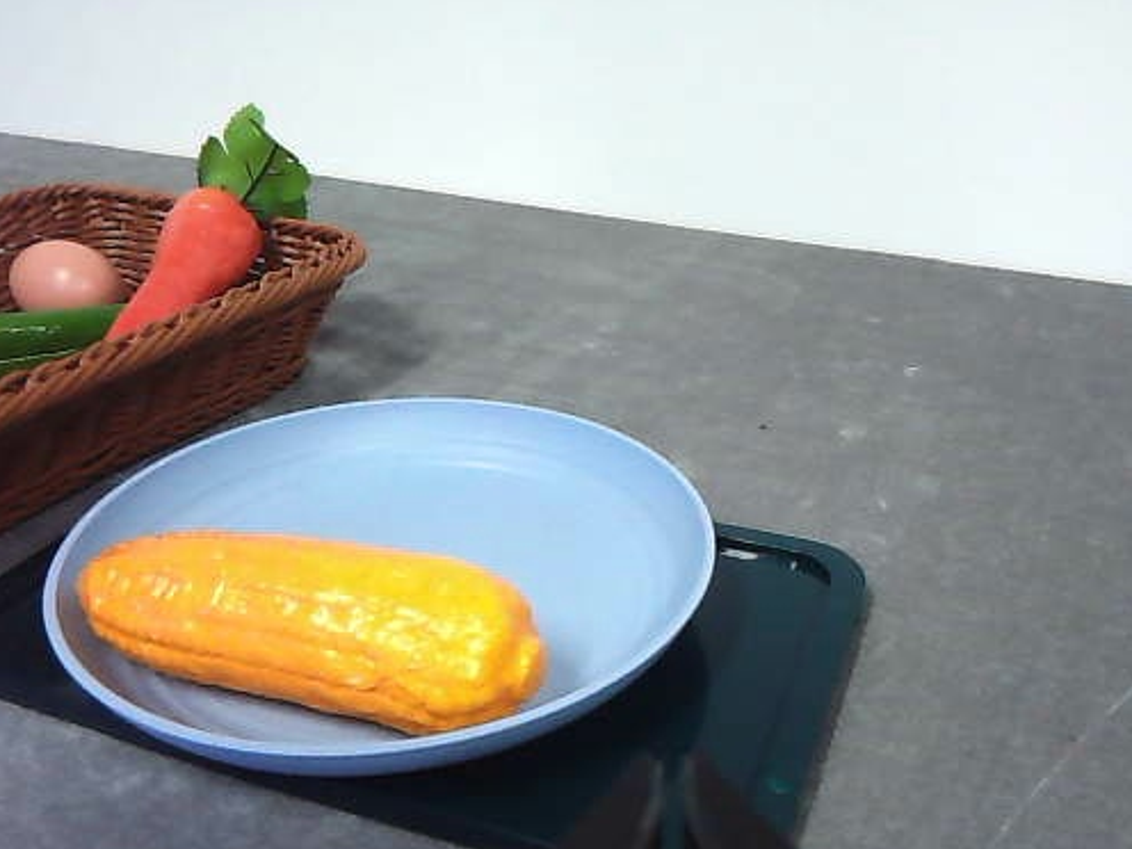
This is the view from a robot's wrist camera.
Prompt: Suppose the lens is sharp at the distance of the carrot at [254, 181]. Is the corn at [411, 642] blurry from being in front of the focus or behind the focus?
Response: in front of the focus

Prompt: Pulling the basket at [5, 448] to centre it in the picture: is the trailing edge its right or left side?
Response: left

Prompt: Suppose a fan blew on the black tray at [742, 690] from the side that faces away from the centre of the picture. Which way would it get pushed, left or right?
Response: left

